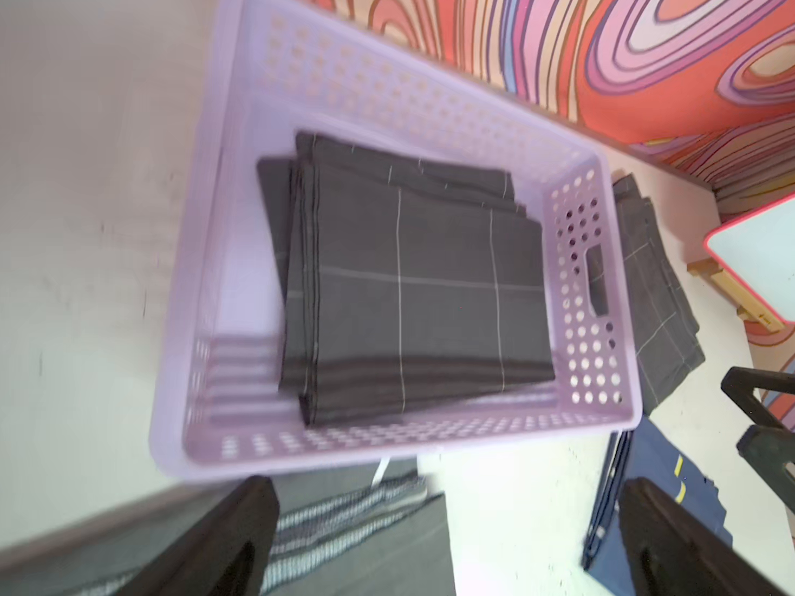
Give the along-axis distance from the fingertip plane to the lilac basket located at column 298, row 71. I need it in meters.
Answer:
Roughly 0.24 meters
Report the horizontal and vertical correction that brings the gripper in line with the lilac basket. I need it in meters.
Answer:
Left 0.11 meters / up 0.10 meters
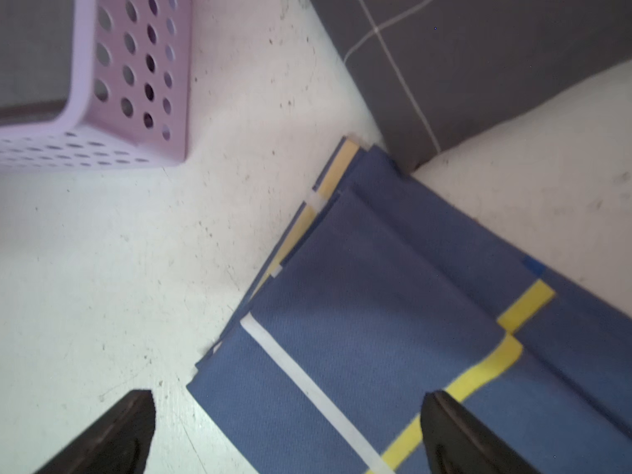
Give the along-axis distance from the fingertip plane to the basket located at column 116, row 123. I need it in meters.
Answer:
Roughly 0.08 meters
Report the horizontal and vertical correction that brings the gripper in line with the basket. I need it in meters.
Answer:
Left 0.09 meters / up 0.08 meters
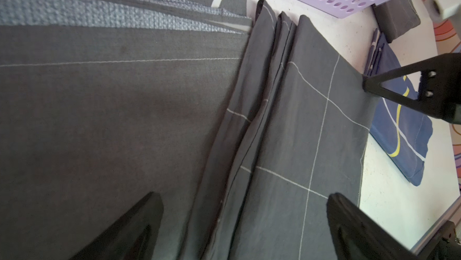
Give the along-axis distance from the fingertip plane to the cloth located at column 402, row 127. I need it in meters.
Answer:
Roughly 0.21 meters
